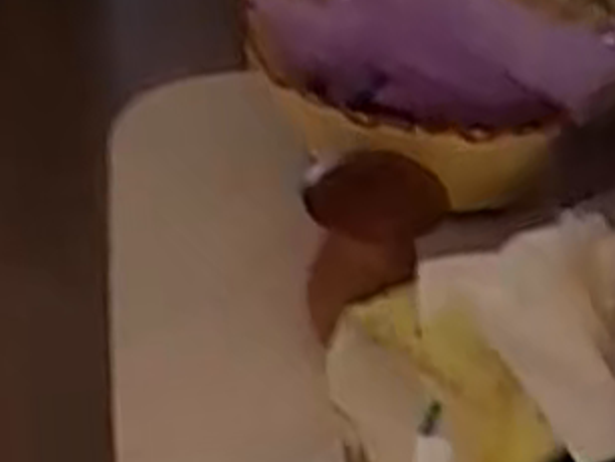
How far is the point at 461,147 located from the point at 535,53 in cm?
9.8

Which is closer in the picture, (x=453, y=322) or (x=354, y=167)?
(x=453, y=322)

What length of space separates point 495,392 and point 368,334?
6.8 centimetres

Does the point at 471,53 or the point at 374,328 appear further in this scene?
the point at 471,53

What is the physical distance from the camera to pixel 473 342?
0.52 m

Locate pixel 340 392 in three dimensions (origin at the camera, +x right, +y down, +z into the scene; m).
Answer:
(0.013, 0.065, 0.556)

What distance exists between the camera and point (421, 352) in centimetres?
54.2

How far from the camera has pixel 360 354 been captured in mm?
557

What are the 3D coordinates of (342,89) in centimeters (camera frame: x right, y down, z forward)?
(1.7, -6.7, 65.9)

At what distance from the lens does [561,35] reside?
2.258ft

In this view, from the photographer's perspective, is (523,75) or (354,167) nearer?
(354,167)

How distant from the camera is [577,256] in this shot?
0.55 m

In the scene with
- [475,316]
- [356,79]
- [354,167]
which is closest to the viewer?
[475,316]

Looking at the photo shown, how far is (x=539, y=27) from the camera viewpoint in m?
0.69

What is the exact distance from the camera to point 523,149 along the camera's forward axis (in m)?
0.63

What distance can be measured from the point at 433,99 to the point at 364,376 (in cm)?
17.4

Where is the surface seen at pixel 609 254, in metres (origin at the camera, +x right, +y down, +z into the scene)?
(0.120, 0.009, 0.543)

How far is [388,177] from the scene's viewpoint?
1.900ft

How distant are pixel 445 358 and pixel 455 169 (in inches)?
4.97

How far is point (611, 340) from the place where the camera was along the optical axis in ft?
1.74

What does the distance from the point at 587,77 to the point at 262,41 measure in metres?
0.17

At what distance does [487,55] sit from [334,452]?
0.23 metres

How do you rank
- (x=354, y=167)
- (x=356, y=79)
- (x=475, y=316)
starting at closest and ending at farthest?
(x=475, y=316) < (x=354, y=167) < (x=356, y=79)
